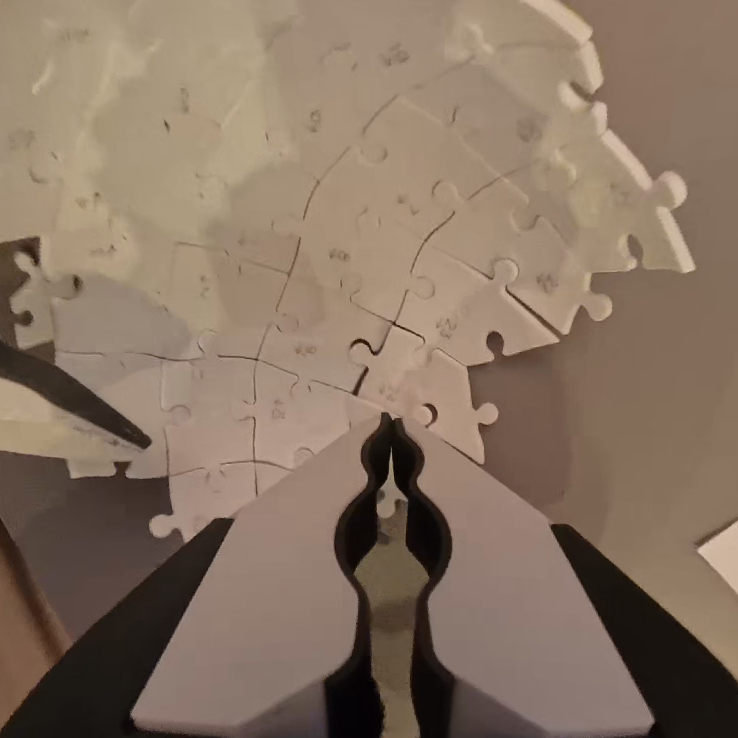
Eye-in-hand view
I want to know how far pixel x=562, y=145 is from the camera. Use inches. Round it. 4 inches
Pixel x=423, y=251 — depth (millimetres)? 134 millimetres
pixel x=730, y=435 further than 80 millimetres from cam yes
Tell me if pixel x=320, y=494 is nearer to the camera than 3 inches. no
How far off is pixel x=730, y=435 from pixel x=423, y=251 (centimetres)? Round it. 9 centimetres
